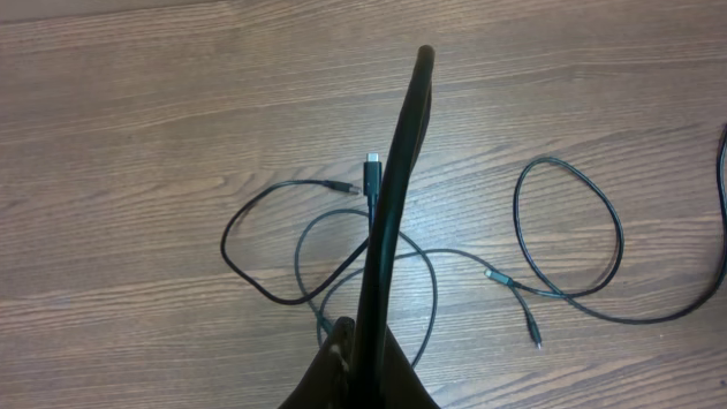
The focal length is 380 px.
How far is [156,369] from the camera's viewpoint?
1.451 feet

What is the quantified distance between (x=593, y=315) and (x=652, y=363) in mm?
87

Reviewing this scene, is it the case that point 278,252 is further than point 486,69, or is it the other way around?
point 486,69

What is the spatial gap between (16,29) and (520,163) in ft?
2.32

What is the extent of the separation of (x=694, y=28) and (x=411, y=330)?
0.58 m

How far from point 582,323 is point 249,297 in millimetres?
408

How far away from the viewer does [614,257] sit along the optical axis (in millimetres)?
466

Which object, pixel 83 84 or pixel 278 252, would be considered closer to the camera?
pixel 278 252

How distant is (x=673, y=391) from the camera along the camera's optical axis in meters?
0.44

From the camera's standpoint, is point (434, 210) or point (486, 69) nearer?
point (434, 210)

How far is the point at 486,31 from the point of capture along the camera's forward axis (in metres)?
0.52

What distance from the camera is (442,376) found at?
0.44m

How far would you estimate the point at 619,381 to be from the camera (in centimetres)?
44.2

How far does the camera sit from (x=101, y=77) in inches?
19.84

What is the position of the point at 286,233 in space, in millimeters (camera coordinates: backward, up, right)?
(-470, -36, -96)

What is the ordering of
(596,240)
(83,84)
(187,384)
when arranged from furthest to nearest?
(83,84)
(596,240)
(187,384)

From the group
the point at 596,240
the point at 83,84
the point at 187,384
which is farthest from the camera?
the point at 83,84

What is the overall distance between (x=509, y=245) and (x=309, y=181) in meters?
0.27

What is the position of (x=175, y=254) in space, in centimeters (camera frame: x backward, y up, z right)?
(-46.5, -6.1, -23.3)

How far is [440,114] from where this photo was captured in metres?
0.50

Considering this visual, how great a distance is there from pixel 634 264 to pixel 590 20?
34.2 cm

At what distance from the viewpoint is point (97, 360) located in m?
0.44

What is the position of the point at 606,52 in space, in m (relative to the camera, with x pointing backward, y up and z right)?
(-0.513, 0.212, 0.338)
